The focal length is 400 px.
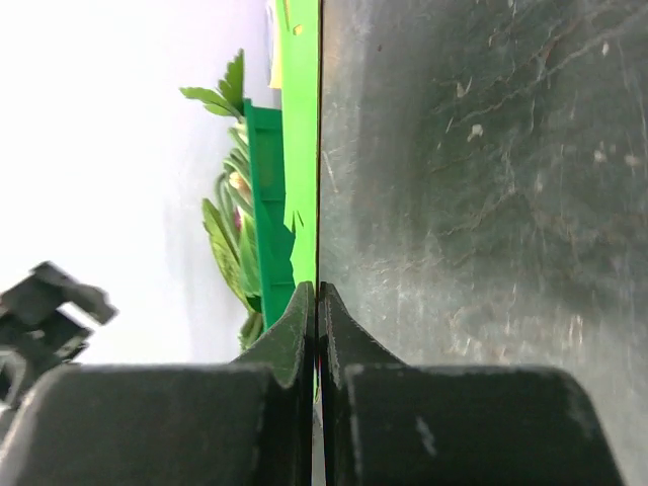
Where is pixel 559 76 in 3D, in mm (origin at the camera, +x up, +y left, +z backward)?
(59, -84, -138)

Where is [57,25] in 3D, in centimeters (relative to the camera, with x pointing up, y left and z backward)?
(36.9, 44.9, -66.4)

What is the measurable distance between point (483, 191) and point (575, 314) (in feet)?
0.219

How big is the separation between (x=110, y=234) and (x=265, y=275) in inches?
17.42

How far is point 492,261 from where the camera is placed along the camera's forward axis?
6.95 inches

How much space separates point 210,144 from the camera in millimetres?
782

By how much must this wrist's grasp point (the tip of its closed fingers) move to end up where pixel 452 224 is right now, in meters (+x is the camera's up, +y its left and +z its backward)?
(0.028, -0.070, -0.056)

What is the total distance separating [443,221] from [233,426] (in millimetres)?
197

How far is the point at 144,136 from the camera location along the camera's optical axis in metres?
0.745

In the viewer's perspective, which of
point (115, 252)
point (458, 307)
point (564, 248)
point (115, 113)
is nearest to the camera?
point (564, 248)

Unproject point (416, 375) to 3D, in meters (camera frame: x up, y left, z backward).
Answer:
(-0.011, -0.008, -0.034)

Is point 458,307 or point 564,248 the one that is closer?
point 564,248

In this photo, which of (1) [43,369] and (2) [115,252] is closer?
(1) [43,369]

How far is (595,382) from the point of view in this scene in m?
0.130

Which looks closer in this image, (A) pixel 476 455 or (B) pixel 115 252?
(A) pixel 476 455

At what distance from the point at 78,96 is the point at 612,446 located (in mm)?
845

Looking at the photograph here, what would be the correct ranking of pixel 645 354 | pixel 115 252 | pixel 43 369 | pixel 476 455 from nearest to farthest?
pixel 476 455
pixel 645 354
pixel 43 369
pixel 115 252

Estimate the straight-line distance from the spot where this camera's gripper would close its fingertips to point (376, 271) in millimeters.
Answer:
160

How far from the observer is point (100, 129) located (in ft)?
2.367

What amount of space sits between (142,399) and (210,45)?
2.701 ft

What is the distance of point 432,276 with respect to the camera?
0.738ft

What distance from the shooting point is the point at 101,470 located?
0.095 feet

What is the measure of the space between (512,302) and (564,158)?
0.061m

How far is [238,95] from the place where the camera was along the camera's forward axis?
0.600 m

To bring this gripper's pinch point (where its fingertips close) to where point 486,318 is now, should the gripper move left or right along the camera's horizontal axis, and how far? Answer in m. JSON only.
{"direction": "right", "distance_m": 0.078}

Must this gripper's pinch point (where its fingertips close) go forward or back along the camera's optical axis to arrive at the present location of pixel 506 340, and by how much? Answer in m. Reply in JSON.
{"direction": "forward", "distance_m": 0.020}

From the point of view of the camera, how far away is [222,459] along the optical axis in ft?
0.097
